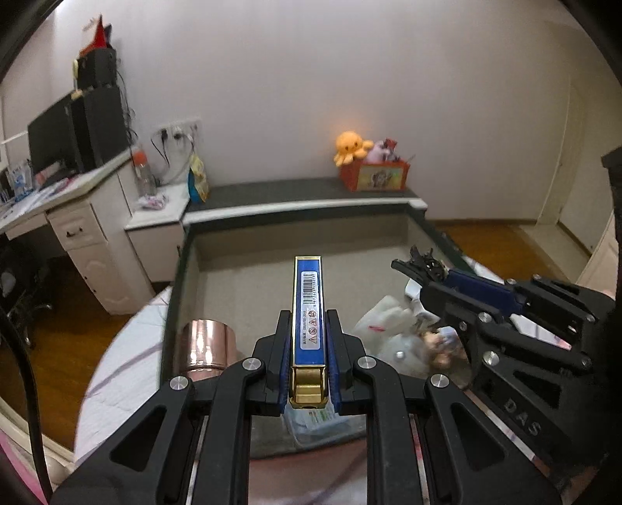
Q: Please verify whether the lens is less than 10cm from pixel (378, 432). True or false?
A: true
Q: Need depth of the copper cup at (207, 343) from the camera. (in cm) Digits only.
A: 15.2
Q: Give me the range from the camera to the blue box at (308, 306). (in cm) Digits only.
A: 10.8
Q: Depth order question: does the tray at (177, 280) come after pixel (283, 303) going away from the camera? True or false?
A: false
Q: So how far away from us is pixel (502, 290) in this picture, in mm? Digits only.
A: 96
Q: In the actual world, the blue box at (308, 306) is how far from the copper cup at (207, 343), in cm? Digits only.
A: 9.2
